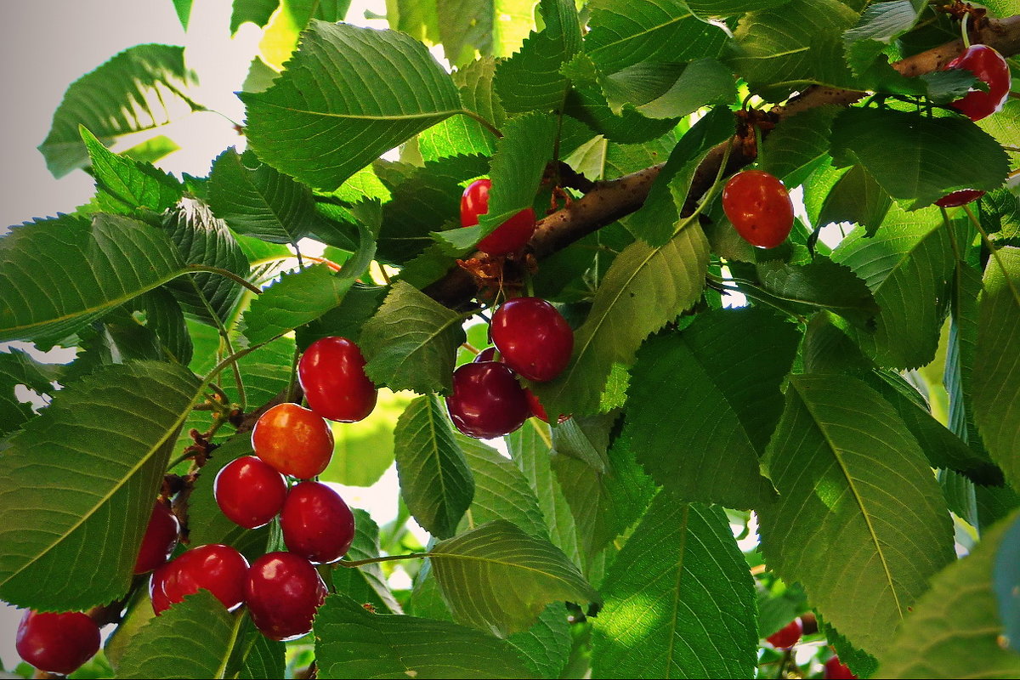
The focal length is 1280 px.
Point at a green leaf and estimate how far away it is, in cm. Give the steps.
Pixel: (852, 507)
Edge pixels: (819, 375), (884, 648)
Size in the image = √((884 - 819)² + (648 - 375)²) = 281 px
Physical size ≈ 6.5 cm
Depth = focal length · physical size / size in the image = 1280 · 6.5 / 281 = 29.6 cm
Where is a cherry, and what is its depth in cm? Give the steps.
Pixel: (200, 575)
Edge pixels: (149, 587), (246, 567)
Size in the image = √((246 - 149)² + (587 - 567)²) = 99 px
Physical size ≈ 2.4 cm
Depth = focal length · physical size / size in the image = 1280 · 2.4 / 99 = 31.0 cm
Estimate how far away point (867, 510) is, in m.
0.30
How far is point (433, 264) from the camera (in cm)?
31.6
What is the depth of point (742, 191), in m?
0.29
